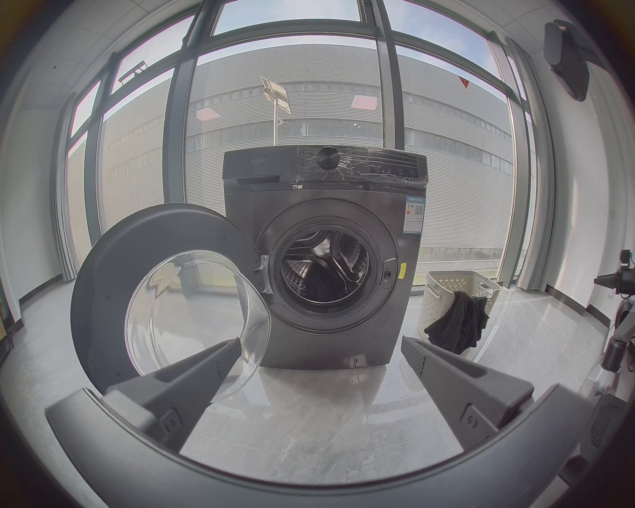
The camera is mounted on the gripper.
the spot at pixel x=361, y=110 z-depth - 90.5 cm.
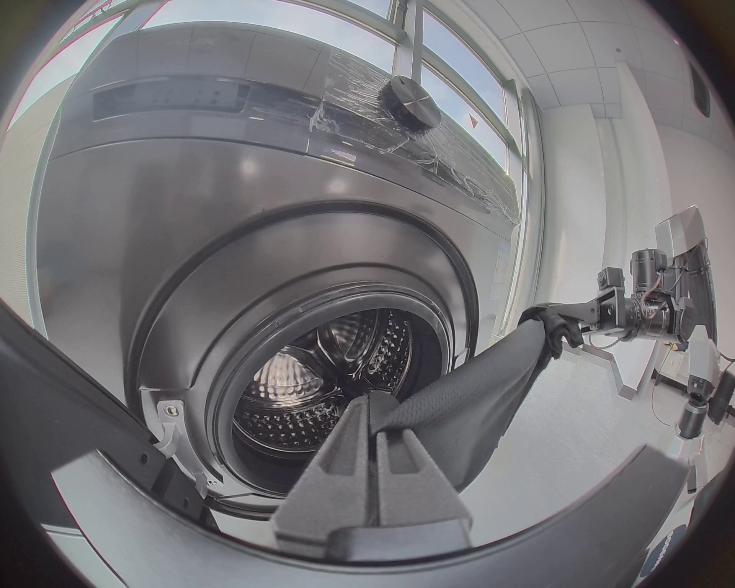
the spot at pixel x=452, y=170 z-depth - 17.7 cm.
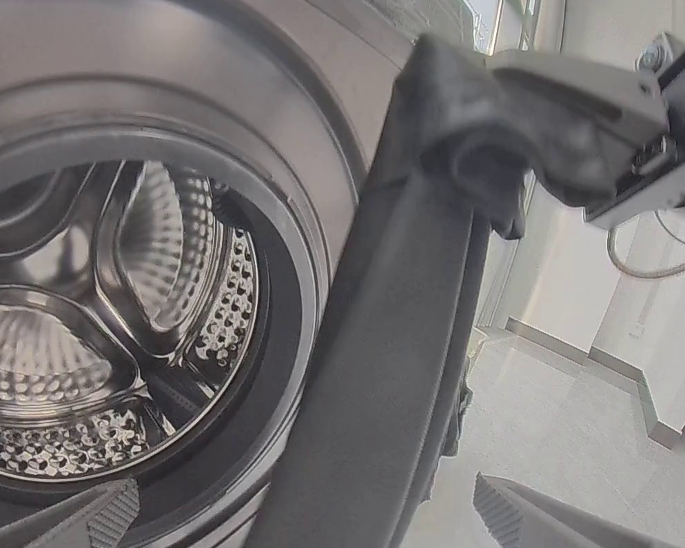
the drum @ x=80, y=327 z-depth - 40.7 cm.
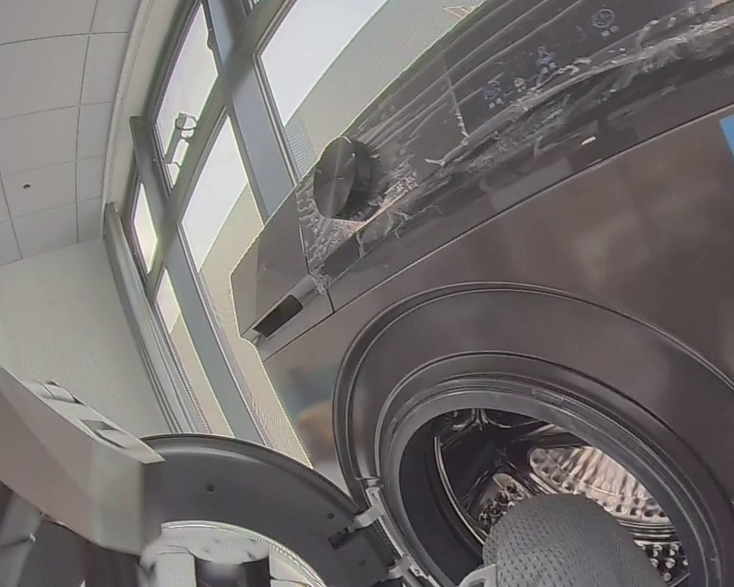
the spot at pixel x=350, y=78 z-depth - 129.7 cm.
